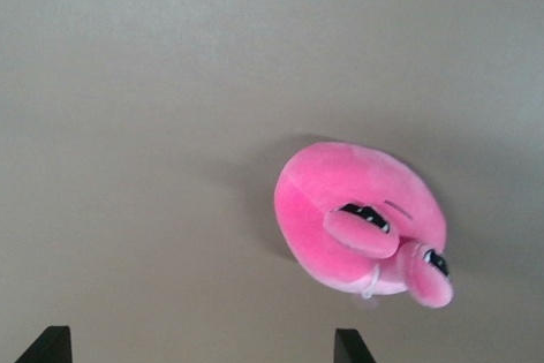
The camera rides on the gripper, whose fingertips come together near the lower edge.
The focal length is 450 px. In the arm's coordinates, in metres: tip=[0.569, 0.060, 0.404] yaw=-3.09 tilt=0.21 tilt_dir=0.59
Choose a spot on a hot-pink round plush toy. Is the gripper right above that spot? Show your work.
Hot-pink round plush toy: at (359, 219)
Spot straight below the gripper: (276, 186)
Offset right in the picture ≈ 0.077 m
Offset up in the picture ≈ -0.005 m
Picture right, in the arm's axes = (cos(yaw), sin(yaw)) = (cos(-3.09), sin(-3.09)) = (-0.999, -0.052)
Picture up, in the arm's axes = (-sin(yaw), cos(yaw)) = (0.052, -0.999)
Move = offset right × picture right + offset up × picture up = 0.077 × (-0.999, -0.052) + (-0.005) × (0.052, -0.999) = (-0.077, 0.001) m
Goal = tip + move = (0.569, 0.060) + (-0.077, 0.001) = (0.492, 0.061) m
Distance to move = √((-0.077)² + 0.001²) = 0.077 m
Lined up (within 0.02 m)? 0.077 ≥ 0.02, so no
